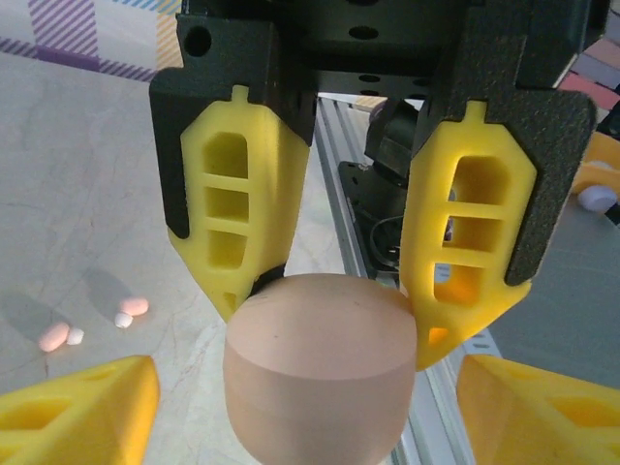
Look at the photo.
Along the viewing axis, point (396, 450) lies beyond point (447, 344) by 0.183 meters.
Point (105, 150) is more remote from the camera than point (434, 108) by 0.348 meters.
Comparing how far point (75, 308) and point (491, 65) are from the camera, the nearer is point (491, 65).
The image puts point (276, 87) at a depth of 0.078 meters.
